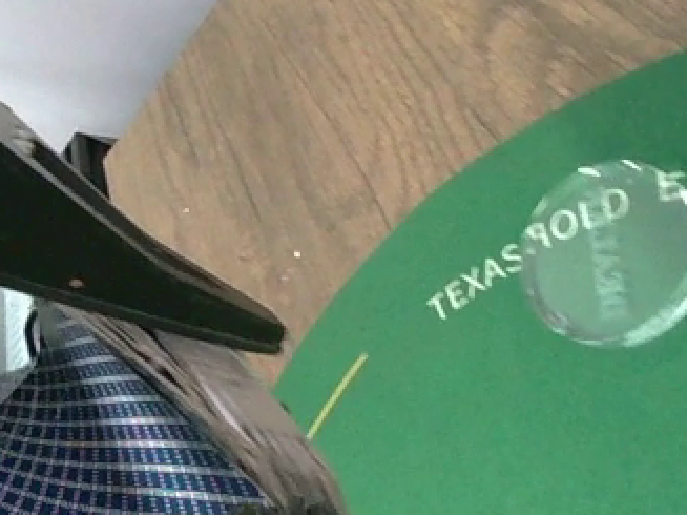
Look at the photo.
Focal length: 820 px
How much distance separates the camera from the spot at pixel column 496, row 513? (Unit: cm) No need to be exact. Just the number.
28
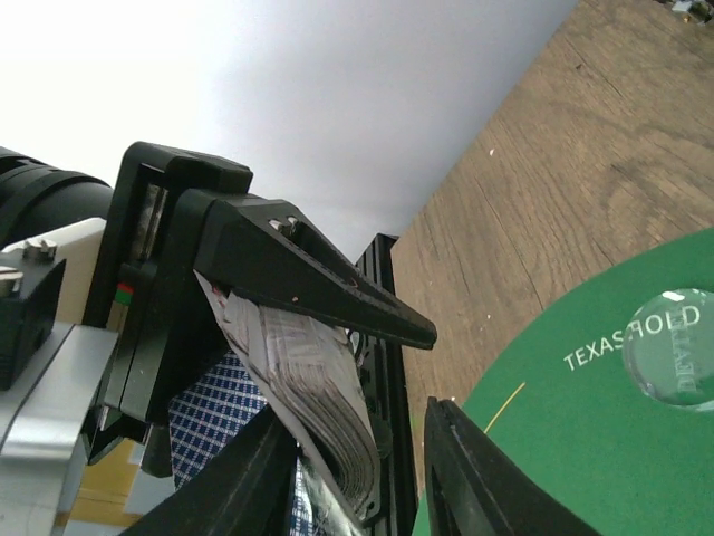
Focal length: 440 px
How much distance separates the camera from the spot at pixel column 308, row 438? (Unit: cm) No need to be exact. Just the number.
9
